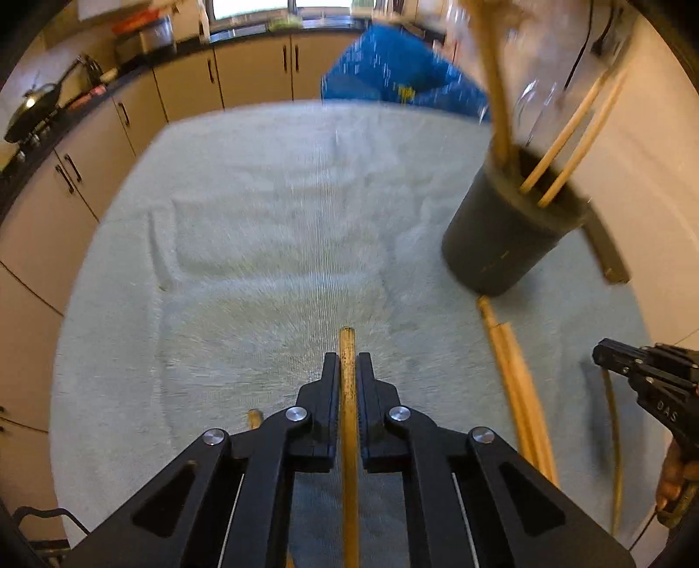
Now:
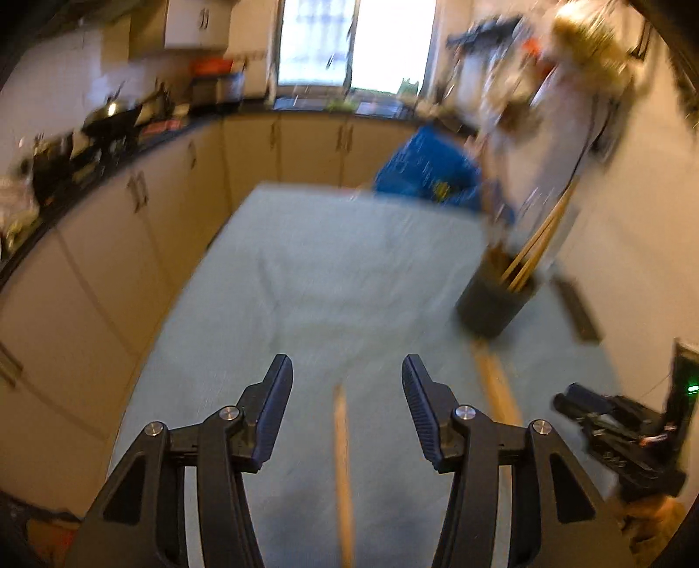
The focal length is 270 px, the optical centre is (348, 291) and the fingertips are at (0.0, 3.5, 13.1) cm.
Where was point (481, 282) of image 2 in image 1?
[494, 193]
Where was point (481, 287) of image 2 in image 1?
[495, 199]
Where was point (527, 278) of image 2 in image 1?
[562, 188]
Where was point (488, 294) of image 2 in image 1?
[509, 210]
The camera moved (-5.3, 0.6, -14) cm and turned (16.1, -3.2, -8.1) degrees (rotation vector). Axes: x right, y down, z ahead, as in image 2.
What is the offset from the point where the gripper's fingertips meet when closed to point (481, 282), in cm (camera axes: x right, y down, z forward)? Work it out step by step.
In image 1: (494, 193)
Lens distortion: large, but it has little effect on this depth
Without the rotation = (494, 193) rotated by (-16.1, 3.2, 8.1) degrees = (513, 293)
Parallax in x = 513 - 481 = 32 px
Pixels from centre = 513 - 348 = 165 px
Depth = (focal length · move right - pixels from centre · move ahead) / parallax = (270 · (-5.3) - 165 · (-14)) / 32 = (-1431 - (-2310)) / 32 = 879 / 32 = 27.5 cm
Right of the camera ≈ 14.9 cm
Down from the camera ≈ -1.0 cm
From the fingertips = (right, down, depth) - fingertips = (14.9, -1.0, 27.5) - (0.0, 3.5, 13.1) = (14.9, -4.5, 14.4) cm
Would the fingertips close on that exact spot? no
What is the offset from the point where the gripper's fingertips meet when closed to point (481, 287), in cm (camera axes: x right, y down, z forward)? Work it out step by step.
In image 1: (495, 199)
Lens distortion: large, but it has little effect on this depth
Without the rotation = (495, 199) rotated by (-16.1, 3.2, 8.1) degrees = (514, 298)
Parallax in x = 514 - 481 = 33 px
Pixels from centre = 514 - 348 = 166 px
Depth = (focal length · move right - pixels from centre · move ahead) / parallax = (270 · (-5.3) - 166 · (-14)) / 33 = (-1431 - (-2324)) / 33 = 893 / 33 = 27.1 cm
Right of the camera ≈ 14.8 cm
Down from the camera ≈ -0.5 cm
From the fingertips = (right, down, depth) - fingertips = (14.8, -0.5, 27.1) - (0.0, 3.5, 13.1) = (14.8, -4.0, 14.0) cm
Would the fingertips close on that exact spot? no
